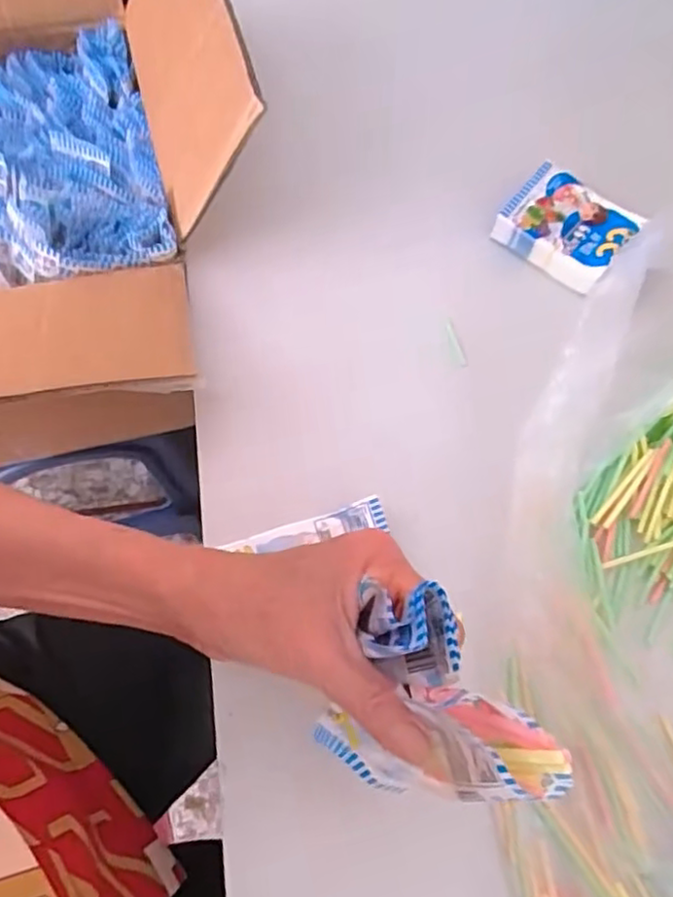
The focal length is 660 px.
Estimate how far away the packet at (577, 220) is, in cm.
47.9
